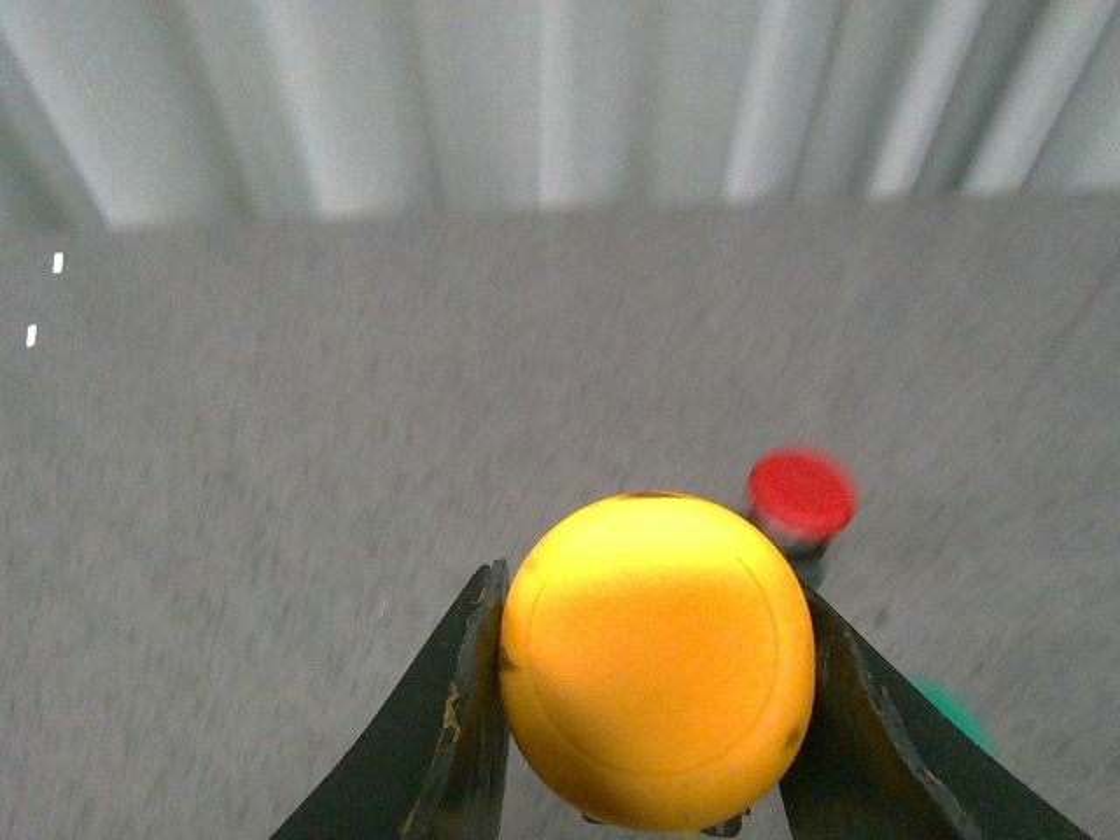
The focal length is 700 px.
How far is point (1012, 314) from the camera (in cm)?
43.3
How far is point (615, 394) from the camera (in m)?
0.382
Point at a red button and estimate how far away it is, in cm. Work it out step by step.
Position in the image: (798, 489)
Edge pixels: (756, 466), (851, 518)
Apparent size = sqrt((851 - 756)**2 + (518 - 466)**2) = 108 px
Actual size ~ 3.6 cm
Depth = focal length * actual size / apparent size = 700 * 3.6 / 108 = 23.3 cm
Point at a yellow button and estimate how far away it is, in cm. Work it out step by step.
Position in the image: (658, 630)
Edge pixels: (501, 663), (812, 663)
Apparent size = 812 - 501 = 311 px
Actual size ~ 3.5 cm
Depth = focal length * actual size / apparent size = 700 * 3.5 / 311 = 7.9 cm
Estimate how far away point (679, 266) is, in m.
0.468
